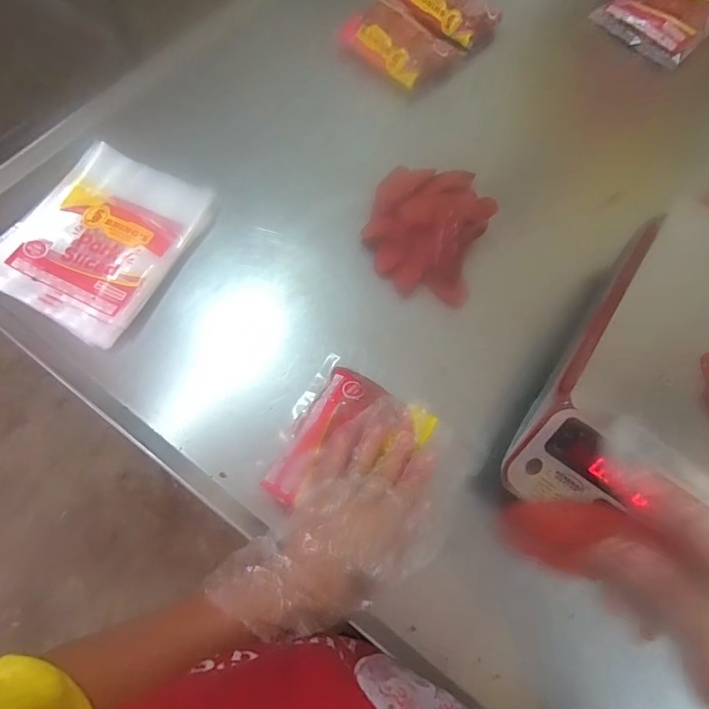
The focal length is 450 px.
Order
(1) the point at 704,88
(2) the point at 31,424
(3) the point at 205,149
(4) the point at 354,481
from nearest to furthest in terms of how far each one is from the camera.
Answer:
(4) the point at 354,481, (3) the point at 205,149, (1) the point at 704,88, (2) the point at 31,424

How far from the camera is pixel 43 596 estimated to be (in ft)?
3.553

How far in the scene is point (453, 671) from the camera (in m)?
0.371

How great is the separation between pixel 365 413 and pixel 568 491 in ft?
0.569

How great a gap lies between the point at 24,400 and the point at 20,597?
1.642ft

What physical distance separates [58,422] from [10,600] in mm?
432

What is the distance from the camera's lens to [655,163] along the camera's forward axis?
39.99 inches

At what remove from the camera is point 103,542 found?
3.744ft

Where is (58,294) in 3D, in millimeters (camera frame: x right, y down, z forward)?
(-297, -61, 445)

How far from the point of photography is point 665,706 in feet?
1.194

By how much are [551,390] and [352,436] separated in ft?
0.565

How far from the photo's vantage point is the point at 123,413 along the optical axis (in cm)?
41.8

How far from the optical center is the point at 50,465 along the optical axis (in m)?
1.205

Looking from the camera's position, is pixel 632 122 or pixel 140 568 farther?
pixel 140 568

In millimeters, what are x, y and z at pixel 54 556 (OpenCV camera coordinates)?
(-756, 508, 1129)

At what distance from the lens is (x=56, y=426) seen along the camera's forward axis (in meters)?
1.221

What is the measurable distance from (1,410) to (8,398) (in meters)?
0.039

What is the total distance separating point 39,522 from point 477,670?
4.013 ft

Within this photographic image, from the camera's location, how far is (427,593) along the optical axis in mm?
391

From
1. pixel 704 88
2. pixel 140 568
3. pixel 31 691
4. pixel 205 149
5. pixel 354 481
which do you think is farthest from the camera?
pixel 140 568

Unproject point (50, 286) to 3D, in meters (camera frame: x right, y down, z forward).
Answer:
(-0.305, -0.069, 0.446)

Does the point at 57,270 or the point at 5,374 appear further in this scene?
the point at 5,374
